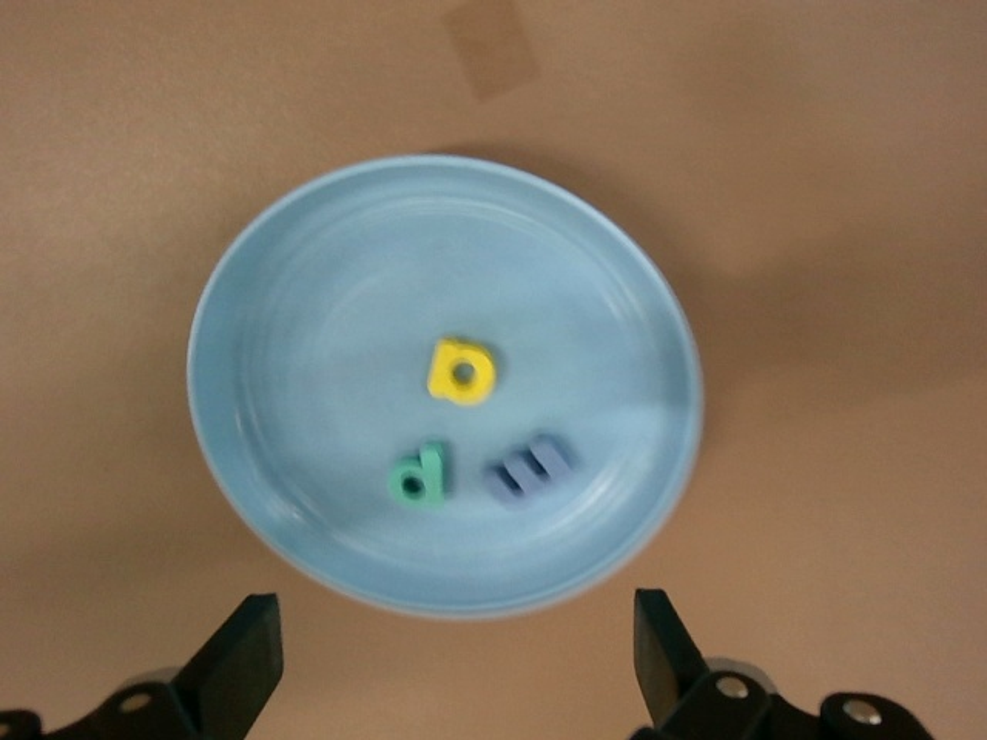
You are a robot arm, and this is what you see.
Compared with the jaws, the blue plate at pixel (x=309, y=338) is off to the left.
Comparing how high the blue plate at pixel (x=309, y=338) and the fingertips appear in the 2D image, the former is higher.
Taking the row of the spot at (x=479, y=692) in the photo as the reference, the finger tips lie above it.
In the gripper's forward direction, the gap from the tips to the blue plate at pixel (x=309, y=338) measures 8.5 centimeters.
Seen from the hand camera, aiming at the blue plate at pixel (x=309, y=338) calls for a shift up.
